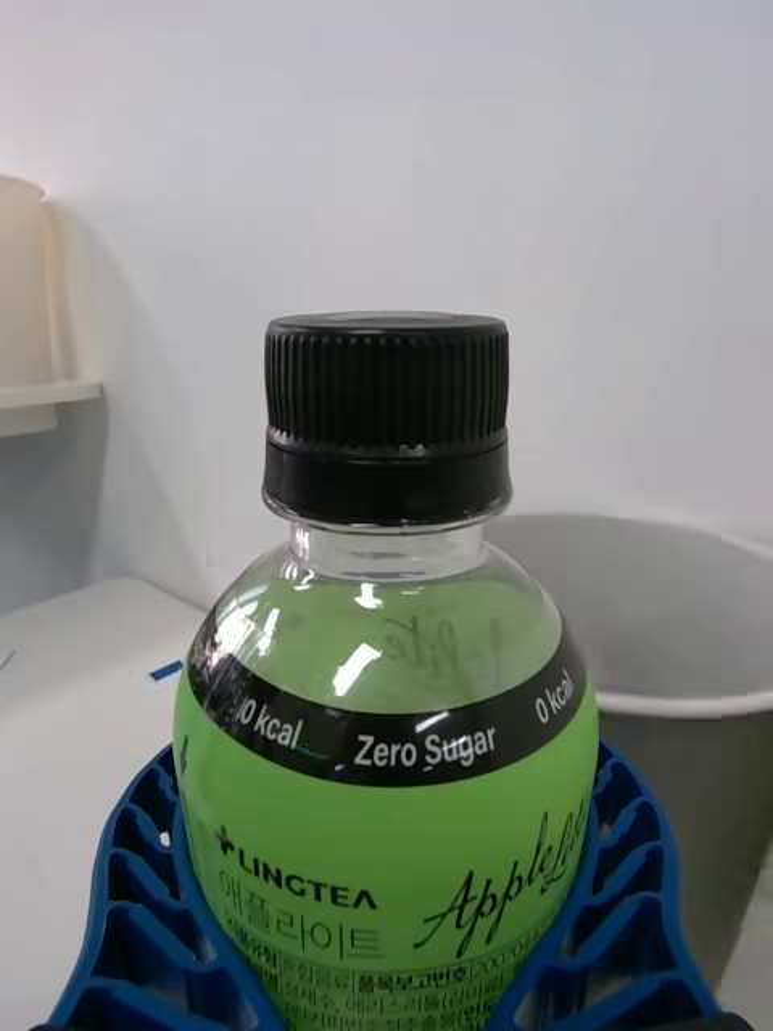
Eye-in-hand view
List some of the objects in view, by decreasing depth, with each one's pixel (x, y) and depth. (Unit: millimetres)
small blue plastic piece: [171, 669], 648 mm
gray bin: [673, 625], 360 mm

